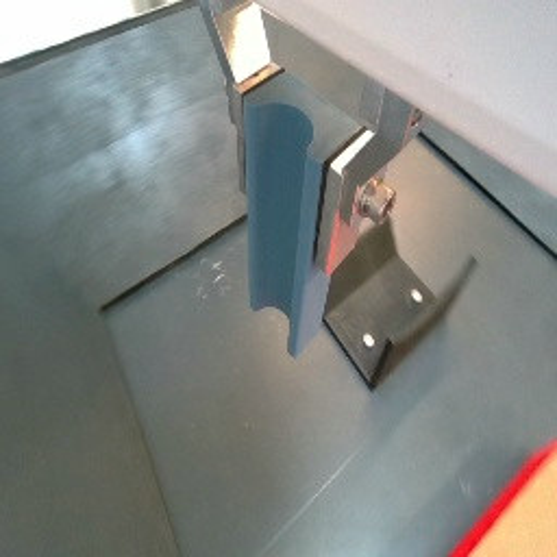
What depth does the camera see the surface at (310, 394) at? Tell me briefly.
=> It's about 34.3 cm away.
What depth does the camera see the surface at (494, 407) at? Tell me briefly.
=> It's about 33.7 cm away.
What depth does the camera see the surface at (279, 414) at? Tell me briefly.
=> It's about 33.4 cm away.
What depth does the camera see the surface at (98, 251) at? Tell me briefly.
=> It's about 37.4 cm away.
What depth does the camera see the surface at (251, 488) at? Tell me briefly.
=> It's about 30.3 cm away.
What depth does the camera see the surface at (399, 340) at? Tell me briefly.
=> It's about 29.2 cm away.
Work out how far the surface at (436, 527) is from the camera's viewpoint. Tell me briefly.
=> The camera is 28.9 cm from the surface at (436, 527).
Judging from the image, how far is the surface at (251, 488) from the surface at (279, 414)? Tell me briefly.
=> I'd say 5.7 cm.
